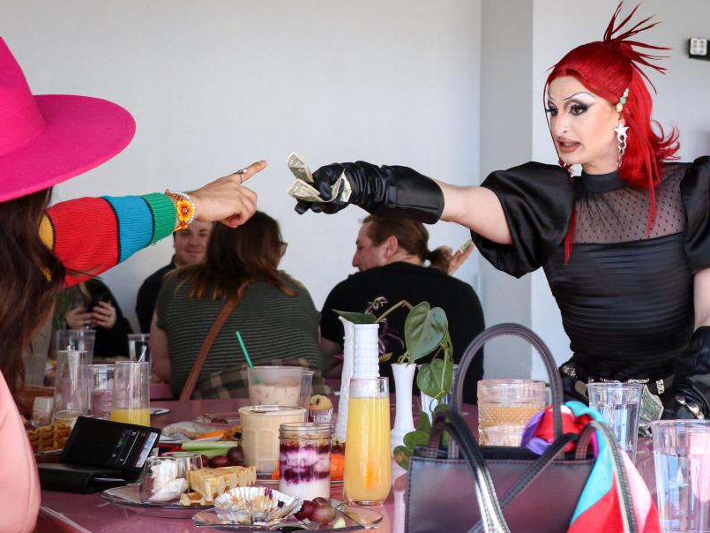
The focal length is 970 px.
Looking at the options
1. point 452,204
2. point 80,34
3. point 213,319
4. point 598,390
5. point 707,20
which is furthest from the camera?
point 707,20

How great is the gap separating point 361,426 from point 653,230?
2.96ft

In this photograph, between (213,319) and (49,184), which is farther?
(213,319)

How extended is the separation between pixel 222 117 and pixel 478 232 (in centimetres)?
289

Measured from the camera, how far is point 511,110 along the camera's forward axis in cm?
485

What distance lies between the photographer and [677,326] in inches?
80.5

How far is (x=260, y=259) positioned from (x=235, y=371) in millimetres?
360

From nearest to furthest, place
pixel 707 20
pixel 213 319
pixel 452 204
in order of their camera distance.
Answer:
pixel 452 204
pixel 213 319
pixel 707 20

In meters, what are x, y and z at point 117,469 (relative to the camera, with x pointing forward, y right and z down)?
(1.49, -0.36, 0.31)

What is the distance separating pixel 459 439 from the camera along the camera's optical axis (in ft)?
2.91

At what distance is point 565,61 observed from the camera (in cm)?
200

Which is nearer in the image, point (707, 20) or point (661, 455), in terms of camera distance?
point (661, 455)

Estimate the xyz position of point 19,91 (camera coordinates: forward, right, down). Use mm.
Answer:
(1233, -422, -220)

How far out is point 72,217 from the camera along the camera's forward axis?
76.2 inches

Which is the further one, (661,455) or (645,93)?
(645,93)

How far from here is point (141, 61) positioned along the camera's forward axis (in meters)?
4.54

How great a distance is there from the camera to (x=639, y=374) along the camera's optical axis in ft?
6.77

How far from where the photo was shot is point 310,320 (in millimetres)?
3129

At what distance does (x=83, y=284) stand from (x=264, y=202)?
109 centimetres

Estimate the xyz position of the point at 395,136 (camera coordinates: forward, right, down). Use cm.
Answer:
(507, 21, -68)

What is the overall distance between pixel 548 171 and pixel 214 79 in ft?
9.66

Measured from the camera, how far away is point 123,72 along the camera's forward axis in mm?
4499

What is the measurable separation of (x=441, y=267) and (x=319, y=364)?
32.9 inches
